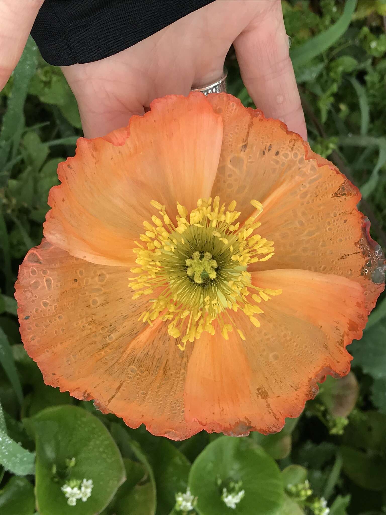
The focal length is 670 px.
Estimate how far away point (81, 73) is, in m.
0.28
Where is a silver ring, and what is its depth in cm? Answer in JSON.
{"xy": [214, 85], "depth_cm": 30.1}
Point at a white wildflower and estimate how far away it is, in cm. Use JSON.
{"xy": [77, 491], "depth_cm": 25.6}
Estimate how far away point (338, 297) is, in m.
0.23
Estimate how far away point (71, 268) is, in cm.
24.1
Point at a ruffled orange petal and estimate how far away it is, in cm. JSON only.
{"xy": [100, 341], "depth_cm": 24.4}
